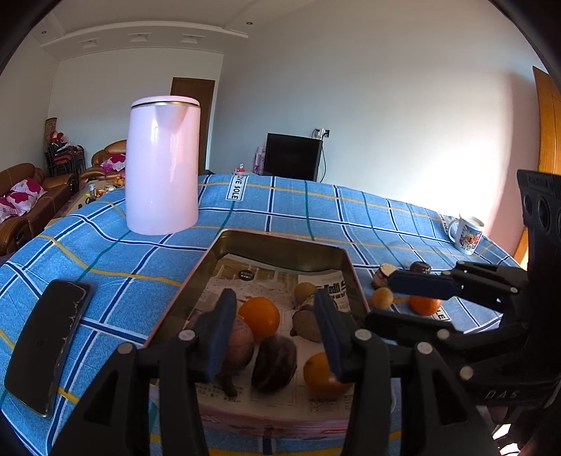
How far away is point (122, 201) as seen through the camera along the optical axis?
0.348 metres

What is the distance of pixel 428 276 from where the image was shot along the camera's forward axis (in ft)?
0.402

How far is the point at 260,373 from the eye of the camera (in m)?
0.120

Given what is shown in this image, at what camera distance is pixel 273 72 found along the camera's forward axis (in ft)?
6.835

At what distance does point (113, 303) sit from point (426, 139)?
1.592 meters

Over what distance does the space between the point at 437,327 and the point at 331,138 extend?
187.8cm

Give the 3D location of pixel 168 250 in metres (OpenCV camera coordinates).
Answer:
(-0.145, 0.014, 0.268)

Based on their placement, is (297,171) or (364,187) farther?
(297,171)

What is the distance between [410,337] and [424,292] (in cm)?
5.7

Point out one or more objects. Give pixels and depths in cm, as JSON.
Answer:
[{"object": "blue checked tabletop", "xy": [351, 218], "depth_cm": 46.2}]

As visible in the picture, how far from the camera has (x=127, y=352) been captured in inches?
2.37

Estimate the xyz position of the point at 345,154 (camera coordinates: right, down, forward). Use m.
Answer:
(0.577, -0.696, 1.587)

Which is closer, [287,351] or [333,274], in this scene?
[287,351]

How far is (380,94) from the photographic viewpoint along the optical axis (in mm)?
1170

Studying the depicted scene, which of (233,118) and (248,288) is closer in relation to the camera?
(248,288)

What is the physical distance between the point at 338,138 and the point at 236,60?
2867mm

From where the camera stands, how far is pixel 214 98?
11.801 feet

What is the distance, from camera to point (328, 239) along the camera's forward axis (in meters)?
0.377
